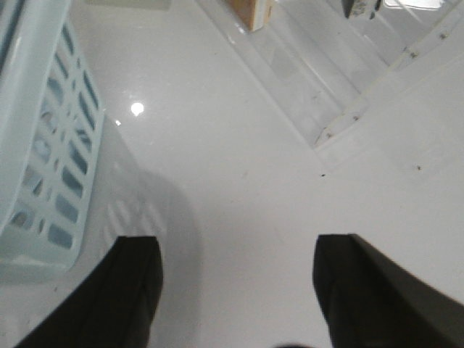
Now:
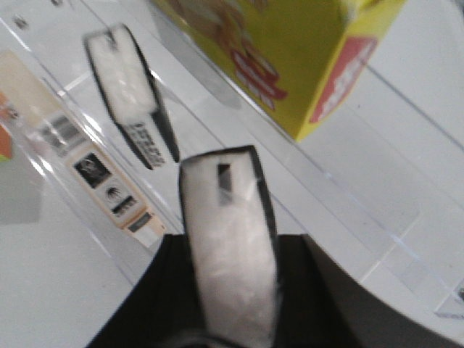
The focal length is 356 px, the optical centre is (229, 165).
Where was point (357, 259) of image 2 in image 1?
[420, 66]
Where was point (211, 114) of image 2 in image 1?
out of view
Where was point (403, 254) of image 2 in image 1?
[460, 67]
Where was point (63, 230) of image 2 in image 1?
[187, 18]
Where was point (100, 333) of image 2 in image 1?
on the gripper
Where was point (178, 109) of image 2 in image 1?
out of view
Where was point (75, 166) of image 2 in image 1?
out of view
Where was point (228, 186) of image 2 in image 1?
out of view
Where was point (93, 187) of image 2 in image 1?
out of view
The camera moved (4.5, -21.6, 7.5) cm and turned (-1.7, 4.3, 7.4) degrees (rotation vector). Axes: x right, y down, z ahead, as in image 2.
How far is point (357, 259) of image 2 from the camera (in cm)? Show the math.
Same point in image 1: (420, 66)
Lens distortion: small
Corrected for the turn = (420, 66) rotated by (1.7, -4.3, -7.4) degrees = (374, 37)
Disparity in y = 37 - 259 = -222 px
Pixels from centre = 37 - 165 = -128 px
Depth = (focal length * move down - pixels from centre * move ahead) / disparity = (356 * (-21.6) - (-128) * 7.5) / (-222) = (-7689.6 - (-960)) / (-222) = -6729.6 / (-222) = 30.3 cm
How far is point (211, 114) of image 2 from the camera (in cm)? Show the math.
Same point in image 1: out of view, so can't triangulate
Estimated depth: about 34.8 cm
